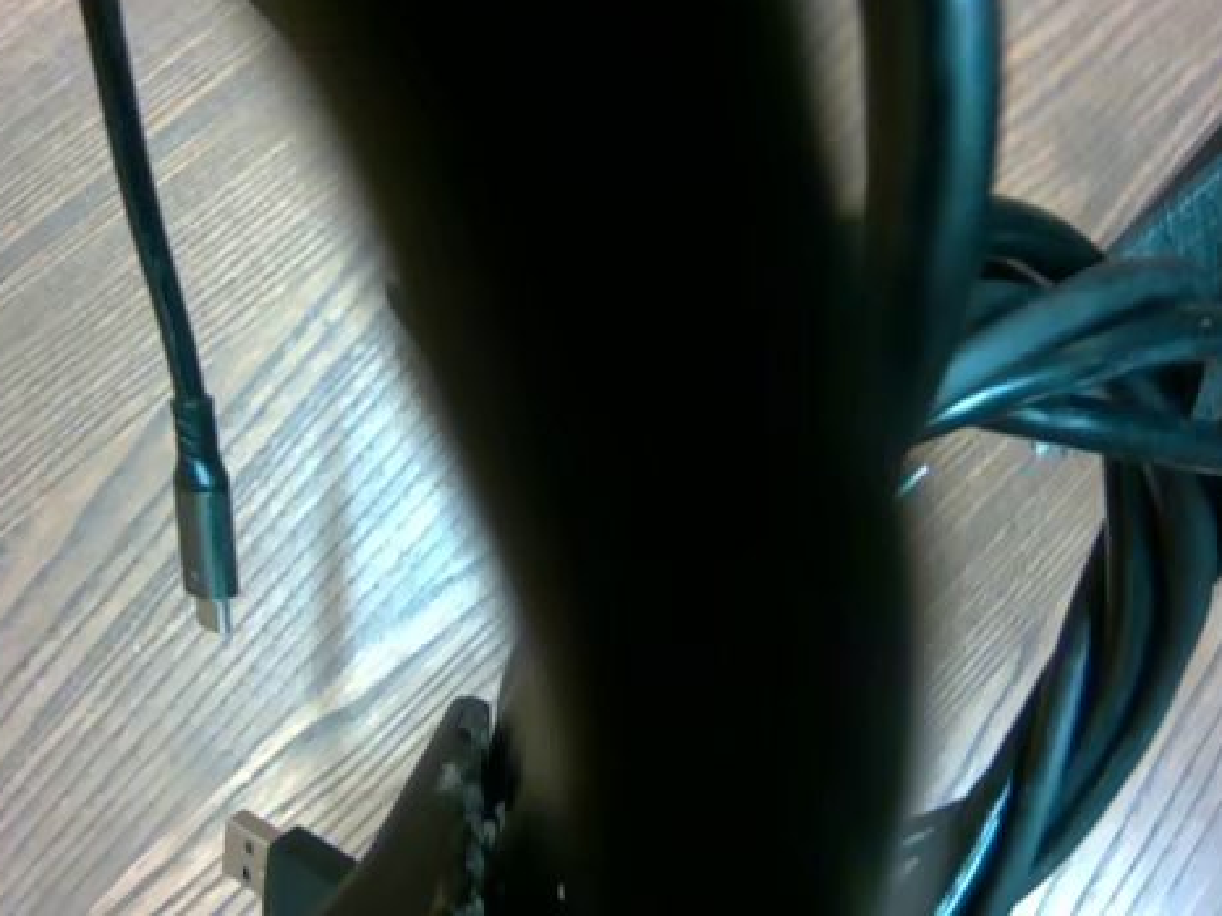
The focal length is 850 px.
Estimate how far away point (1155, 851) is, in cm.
28.7
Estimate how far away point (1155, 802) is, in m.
0.291
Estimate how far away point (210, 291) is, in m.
0.328
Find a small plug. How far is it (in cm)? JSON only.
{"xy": [200, 472], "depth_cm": 30.8}
